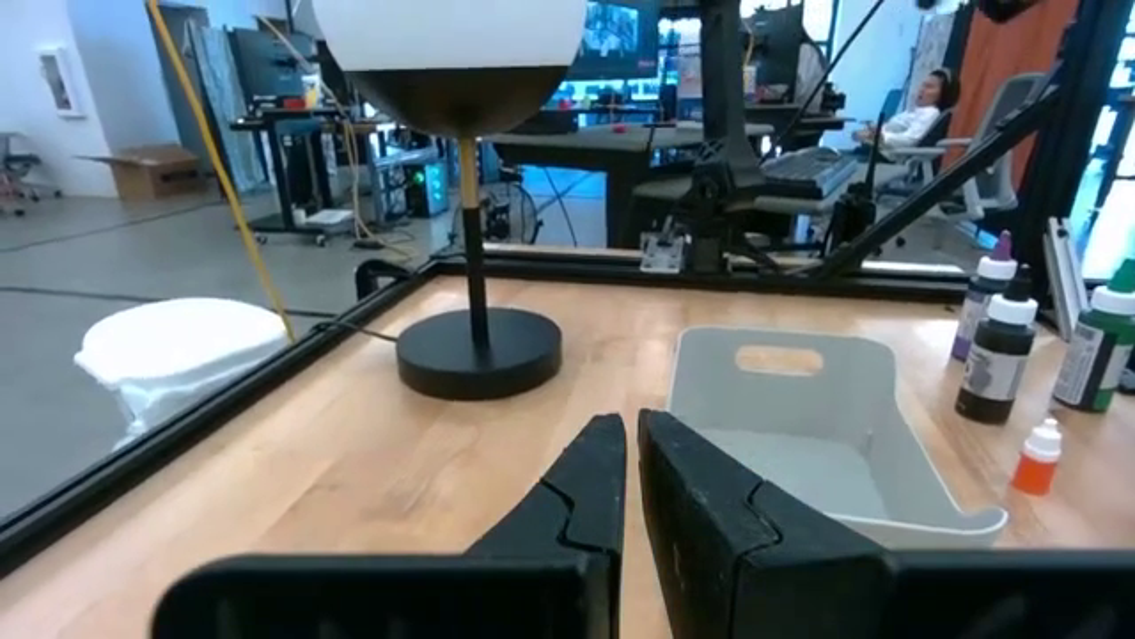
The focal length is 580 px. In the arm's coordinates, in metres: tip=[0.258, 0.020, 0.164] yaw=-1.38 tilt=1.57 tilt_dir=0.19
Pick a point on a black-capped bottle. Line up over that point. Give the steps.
Black-capped bottle: at (999, 352)
Spot straight below the gripper: below the picture
Gap right in the picture ≈ 0.296 m
Gap up in the picture ≈ 0.279 m
Picture right, in the arm's axes = (cos(yaw), sin(yaw)) = (cos(-1.38), sin(-1.38)) = (0.190, -0.982)
Picture up, in the arm's axes = (-sin(yaw), cos(yaw)) = (0.982, 0.190)
Move = gap right · picture right + gap up · picture up = 0.296 · (0.190, -0.982) + 0.279 · (0.982, 0.190) = (0.330, -0.238) m
New position = tip + move = (0.258, 0.020) + (0.330, -0.238) = (0.588, -0.218) m
Distance to move = √(0.330² + (-0.238)²) = 0.407 m
Lined up to begin with (within 0.02 m)? 0.407 ≥ 0.02, so no
